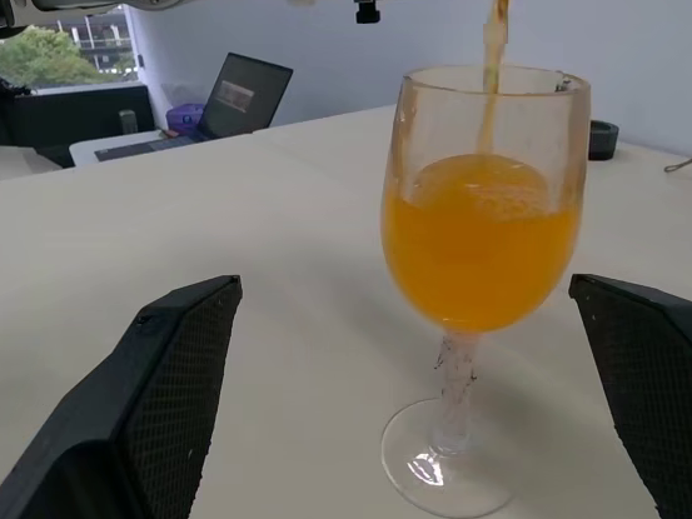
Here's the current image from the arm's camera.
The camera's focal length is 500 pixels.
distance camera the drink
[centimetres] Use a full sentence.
The distance between the camera and the drink comes out to 16.4 cm.

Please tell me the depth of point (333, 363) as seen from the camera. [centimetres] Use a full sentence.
Point (333, 363) has a depth from the camera of 28.7 cm.

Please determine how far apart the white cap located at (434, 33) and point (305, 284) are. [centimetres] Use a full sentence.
I don't see any white cap in this image.

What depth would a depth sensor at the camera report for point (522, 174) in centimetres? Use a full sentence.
Point (522, 174) appears at a camera distance of 15.9 cm.

